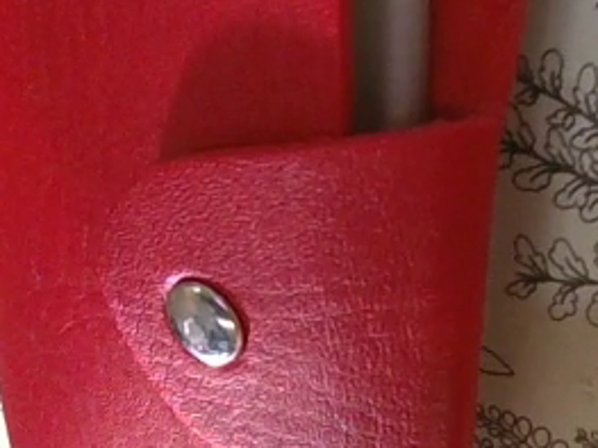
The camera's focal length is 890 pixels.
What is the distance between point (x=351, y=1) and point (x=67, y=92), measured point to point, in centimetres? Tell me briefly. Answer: From point (x=351, y=1) to point (x=67, y=92) it is 3.8 cm.
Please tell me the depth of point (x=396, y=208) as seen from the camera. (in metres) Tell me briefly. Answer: Looking through the camera, point (x=396, y=208) is about 0.073 m away.
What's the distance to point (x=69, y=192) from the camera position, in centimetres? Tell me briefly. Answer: Point (x=69, y=192) is at a depth of 10.3 cm.
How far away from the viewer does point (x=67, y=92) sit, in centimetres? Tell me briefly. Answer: Measured from the camera, point (x=67, y=92) is 9.5 cm away.
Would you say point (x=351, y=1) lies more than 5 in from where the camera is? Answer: no
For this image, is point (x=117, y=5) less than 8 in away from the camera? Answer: yes
